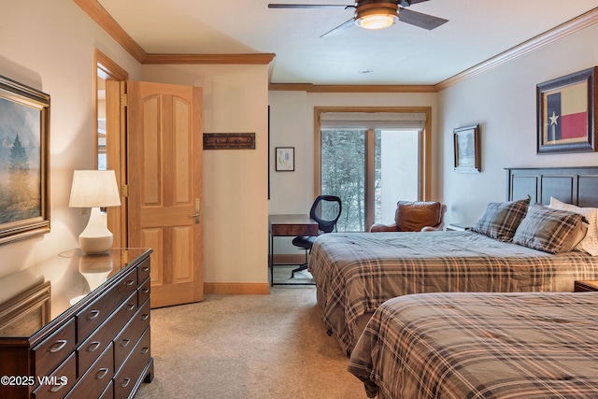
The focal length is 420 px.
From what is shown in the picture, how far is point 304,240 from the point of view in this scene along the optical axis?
16.8 ft

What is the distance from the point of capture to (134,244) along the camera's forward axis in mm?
3961

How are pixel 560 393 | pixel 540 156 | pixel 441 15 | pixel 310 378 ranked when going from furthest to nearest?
pixel 540 156 → pixel 441 15 → pixel 310 378 → pixel 560 393

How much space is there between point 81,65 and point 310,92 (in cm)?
359

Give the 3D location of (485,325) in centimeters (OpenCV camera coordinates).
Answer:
(72, 49, 163)

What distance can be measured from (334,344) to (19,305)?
2257 mm

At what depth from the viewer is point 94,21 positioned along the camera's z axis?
10.7ft

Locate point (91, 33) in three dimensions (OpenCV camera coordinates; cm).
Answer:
(-158, -126, 320)

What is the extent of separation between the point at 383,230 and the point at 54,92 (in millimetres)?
3959

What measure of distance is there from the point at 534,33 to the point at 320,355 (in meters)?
3.38

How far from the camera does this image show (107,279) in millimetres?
1901

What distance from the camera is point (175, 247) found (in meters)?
4.17

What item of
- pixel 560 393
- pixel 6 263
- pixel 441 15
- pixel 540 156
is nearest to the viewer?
pixel 560 393

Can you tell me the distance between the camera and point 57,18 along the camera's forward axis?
8.73 ft

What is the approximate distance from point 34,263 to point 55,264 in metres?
0.20

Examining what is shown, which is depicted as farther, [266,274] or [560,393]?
[266,274]

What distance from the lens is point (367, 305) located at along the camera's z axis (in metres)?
2.79

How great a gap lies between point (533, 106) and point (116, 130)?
13.1 feet

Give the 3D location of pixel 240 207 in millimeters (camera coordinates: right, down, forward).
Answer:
(-634, 91, 4582)

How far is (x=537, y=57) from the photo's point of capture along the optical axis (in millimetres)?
4043

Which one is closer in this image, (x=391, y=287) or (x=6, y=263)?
(x=6, y=263)

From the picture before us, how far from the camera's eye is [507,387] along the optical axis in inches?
46.4
